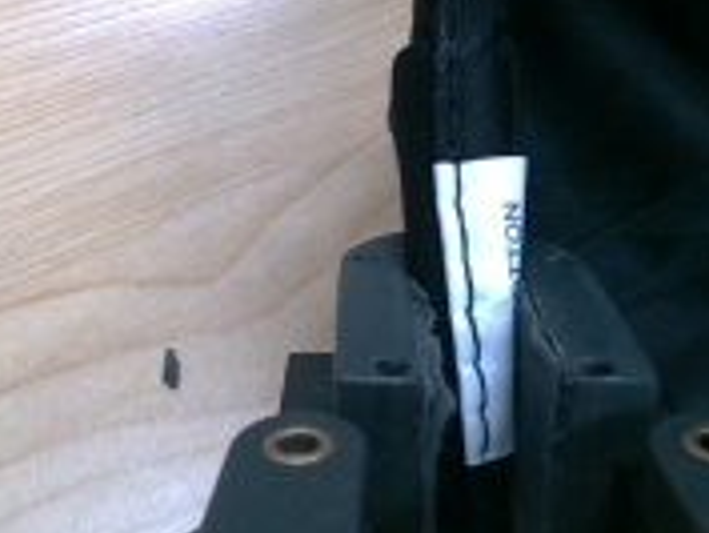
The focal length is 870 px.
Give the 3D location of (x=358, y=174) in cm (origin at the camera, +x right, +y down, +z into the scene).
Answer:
(0.1, -1.8, 16.8)

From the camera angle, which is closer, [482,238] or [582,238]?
[482,238]

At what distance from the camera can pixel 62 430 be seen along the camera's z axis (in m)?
0.132

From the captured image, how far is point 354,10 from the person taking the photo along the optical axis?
0.194 metres

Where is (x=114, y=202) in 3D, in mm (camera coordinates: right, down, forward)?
(-43, -11, 155)

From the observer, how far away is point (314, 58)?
7.21 inches

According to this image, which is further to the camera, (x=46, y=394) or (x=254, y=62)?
(x=254, y=62)

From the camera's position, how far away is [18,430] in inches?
5.13

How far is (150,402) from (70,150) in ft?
0.174

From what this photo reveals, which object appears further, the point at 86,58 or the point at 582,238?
the point at 86,58

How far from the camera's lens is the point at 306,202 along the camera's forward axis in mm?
162

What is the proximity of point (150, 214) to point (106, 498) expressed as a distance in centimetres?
5.2

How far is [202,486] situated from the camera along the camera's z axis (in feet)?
0.428

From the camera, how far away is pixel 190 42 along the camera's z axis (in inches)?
7.07

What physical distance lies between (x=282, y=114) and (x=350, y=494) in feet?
0.399

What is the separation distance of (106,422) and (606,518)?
3.30 inches

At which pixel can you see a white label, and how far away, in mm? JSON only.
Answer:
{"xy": [482, 306], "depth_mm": 86}

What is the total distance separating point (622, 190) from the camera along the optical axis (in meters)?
0.130
